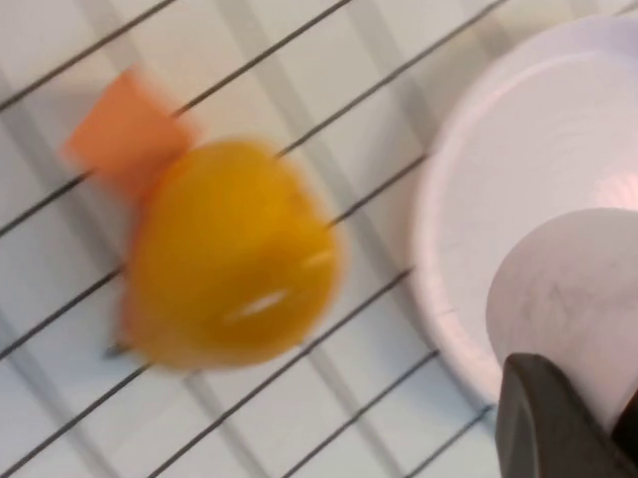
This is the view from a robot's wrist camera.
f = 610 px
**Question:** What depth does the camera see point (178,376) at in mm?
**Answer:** 296

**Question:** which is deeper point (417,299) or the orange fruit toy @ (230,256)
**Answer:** point (417,299)

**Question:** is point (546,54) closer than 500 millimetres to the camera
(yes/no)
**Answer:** Yes.

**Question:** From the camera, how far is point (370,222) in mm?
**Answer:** 319

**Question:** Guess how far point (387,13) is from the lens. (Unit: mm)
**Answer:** 322

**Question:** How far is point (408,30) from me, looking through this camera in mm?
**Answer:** 324

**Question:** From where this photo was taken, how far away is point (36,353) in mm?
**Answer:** 284

